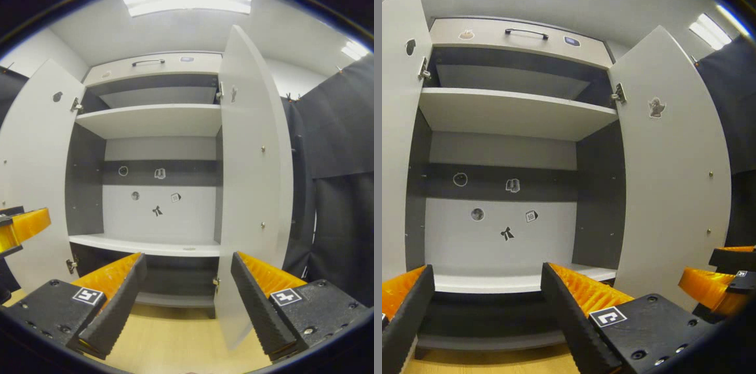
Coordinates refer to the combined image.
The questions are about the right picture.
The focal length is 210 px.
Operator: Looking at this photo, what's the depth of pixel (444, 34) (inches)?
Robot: 11.3in, roughly.
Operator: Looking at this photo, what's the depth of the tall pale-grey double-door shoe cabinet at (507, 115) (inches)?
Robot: 18.4in, roughly.
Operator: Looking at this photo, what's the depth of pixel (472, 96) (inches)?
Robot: 13.8in, roughly.
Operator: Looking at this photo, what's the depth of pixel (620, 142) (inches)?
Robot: 19.8in, roughly.
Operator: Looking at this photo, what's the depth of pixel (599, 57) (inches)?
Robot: 18.3in, roughly.
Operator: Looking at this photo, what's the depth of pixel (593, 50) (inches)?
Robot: 18.3in, roughly.
